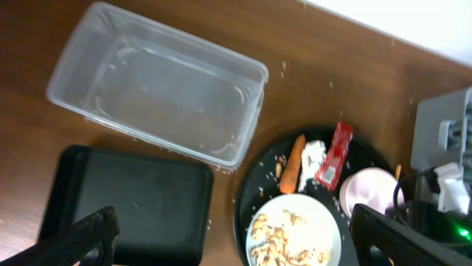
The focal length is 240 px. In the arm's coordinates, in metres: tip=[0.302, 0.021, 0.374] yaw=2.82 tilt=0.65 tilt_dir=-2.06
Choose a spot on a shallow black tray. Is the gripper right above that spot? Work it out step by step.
Shallow black tray: at (126, 199)
Going straight down, the gripper lands at: (210, 186)
Offset right in the image ~ -0.155 m
Offset up in the image ~ -0.024 m
Image right, in the arm's axes = (cos(yaw), sin(yaw)) = (cos(2.82), sin(2.82)) = (-0.949, 0.316)
Image up, in the arm's axes = (-sin(yaw), cos(yaw)) = (-0.316, -0.949)
Move = offset right * image right + offset up * image up = -0.155 * (-0.949, 0.316) + (-0.024) * (-0.316, -0.949) = (0.155, -0.026) m
New position = tip + move = (0.302, 0.021) + (0.155, -0.026) = (0.457, -0.005) m
Distance to move = sqrt(0.155**2 + (-0.026)**2) = 0.157 m
Lined up (within 0.02 m)? 0.157 >= 0.02, so no
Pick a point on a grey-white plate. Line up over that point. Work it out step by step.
Grey-white plate: at (329, 221)
Going straight down, the gripper lands at: (210, 186)
Offset right in the image ~ 0.236 m
Offset up in the image ~ -0.066 m
Image right, in the arm's axes = (cos(yaw), sin(yaw)) = (cos(2.82), sin(2.82)) = (-0.949, 0.316)
Image up, in the arm's axes = (-sin(yaw), cos(yaw)) = (-0.316, -0.949)
Move = offset right * image right + offset up * image up = 0.236 * (-0.949, 0.316) + (-0.066) * (-0.316, -0.949) = (-0.203, 0.137) m
New position = tip + move = (0.302, 0.021) + (-0.203, 0.137) = (0.099, 0.158) m
Distance to move = sqrt((-0.203)**2 + 0.137**2) = 0.245 m
Lined up to begin with (within 0.02 m)? 0.245 >= 0.02, so no
